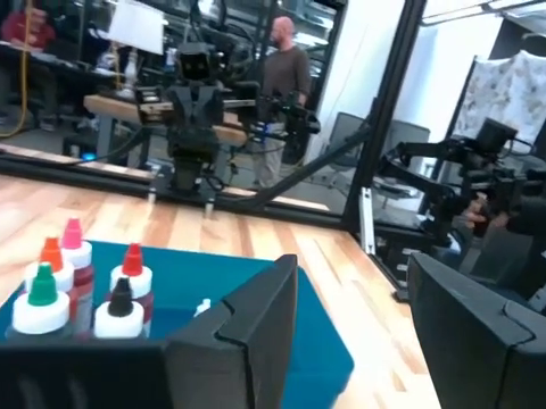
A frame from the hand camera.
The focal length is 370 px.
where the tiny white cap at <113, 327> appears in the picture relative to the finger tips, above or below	below
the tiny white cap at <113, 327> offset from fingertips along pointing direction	9.1 centimetres
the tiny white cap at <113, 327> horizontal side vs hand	left
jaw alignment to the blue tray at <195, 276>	left 15.3 centimetres, down 15.6 centimetres
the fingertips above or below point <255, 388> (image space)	above
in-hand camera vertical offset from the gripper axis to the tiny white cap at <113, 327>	down 9.2 centimetres
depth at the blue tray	41.0 centimetres
